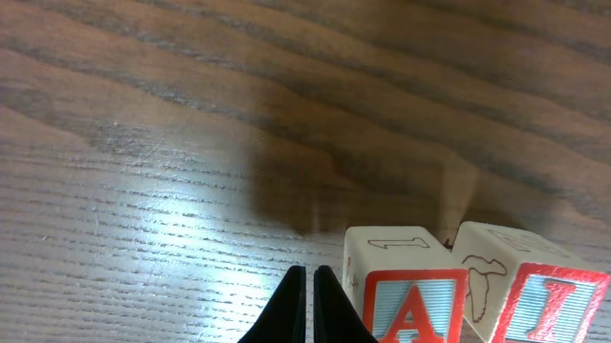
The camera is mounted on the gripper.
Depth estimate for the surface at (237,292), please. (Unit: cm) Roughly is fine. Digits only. 11
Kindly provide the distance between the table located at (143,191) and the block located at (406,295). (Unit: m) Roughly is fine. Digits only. 0.09
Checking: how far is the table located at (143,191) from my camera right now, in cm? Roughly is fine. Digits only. 10
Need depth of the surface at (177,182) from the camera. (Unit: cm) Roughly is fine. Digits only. 10
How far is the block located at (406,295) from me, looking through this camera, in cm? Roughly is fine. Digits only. 8
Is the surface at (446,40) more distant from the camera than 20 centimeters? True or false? False
